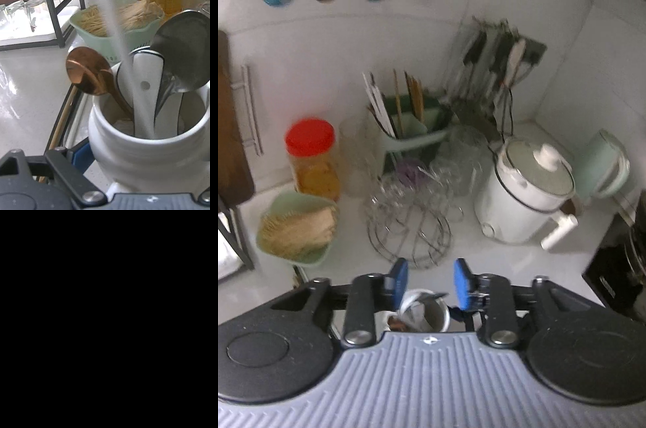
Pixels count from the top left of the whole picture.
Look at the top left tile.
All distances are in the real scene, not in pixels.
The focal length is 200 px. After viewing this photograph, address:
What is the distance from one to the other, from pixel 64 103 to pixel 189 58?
0.229 meters

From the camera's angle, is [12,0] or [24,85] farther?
[12,0]

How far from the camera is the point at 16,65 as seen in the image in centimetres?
38.6

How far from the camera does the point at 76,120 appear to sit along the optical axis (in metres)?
0.267

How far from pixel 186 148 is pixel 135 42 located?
0.251 meters

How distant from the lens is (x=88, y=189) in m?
0.066

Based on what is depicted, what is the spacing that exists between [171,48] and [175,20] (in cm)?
1.3

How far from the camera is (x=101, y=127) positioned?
0.305ft

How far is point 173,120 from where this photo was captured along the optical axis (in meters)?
0.097

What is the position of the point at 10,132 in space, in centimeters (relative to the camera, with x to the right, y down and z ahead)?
(-14.1, 4.1, 27.3)

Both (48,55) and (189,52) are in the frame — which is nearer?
(189,52)

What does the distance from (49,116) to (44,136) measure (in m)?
0.031

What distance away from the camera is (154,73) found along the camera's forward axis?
9.2cm

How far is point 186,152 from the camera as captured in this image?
0.079m

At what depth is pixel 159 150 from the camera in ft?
0.256

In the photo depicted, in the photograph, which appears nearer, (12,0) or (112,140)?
(112,140)

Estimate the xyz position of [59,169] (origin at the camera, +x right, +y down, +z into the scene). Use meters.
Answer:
(-0.019, 0.026, 0.078)
